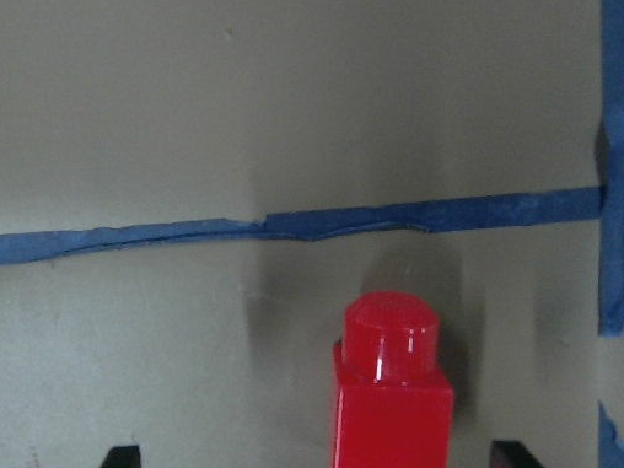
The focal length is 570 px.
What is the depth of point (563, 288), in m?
0.17
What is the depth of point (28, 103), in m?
0.17
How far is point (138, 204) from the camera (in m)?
0.17
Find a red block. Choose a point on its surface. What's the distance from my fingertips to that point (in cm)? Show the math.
Where the fingertips would meet: pixel (313, 460), depth ≈ 16.0 cm
Red block: pixel (394, 394), depth ≈ 15.0 cm
Ahead = object depth − fingertip depth = 15.0 − 16.0 = -1.0 cm
Right of the fingertips ≈ 2.1 cm
Down from the fingertips ≈ -2.1 cm
Straight-line distance = √(ahead² + right² + down²) = √((-1.0)² + 2.1² + (-2.1)²) = 3.1 cm
